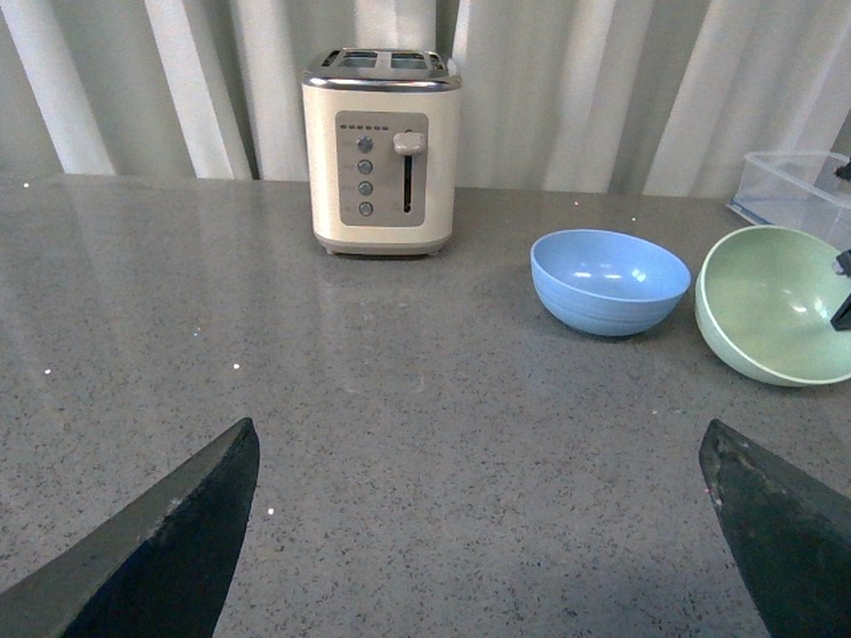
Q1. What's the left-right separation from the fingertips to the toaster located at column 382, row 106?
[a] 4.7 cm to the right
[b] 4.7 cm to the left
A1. b

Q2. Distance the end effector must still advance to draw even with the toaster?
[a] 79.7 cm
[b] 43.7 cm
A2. b

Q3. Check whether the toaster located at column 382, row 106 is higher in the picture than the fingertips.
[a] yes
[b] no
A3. a

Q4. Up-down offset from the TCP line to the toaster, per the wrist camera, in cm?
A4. 0.2 cm up

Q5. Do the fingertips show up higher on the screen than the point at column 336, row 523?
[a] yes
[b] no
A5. a

